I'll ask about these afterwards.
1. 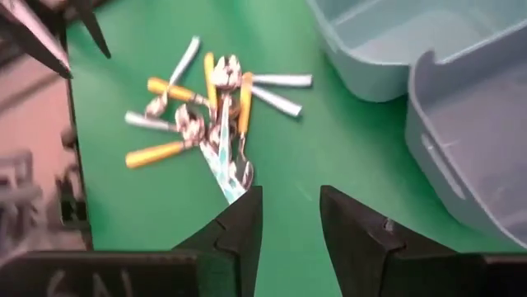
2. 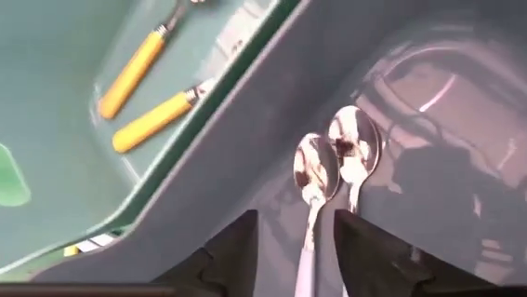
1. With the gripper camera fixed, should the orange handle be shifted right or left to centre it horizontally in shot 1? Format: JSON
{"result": "right"}
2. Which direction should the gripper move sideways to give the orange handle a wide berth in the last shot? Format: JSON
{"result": "right"}
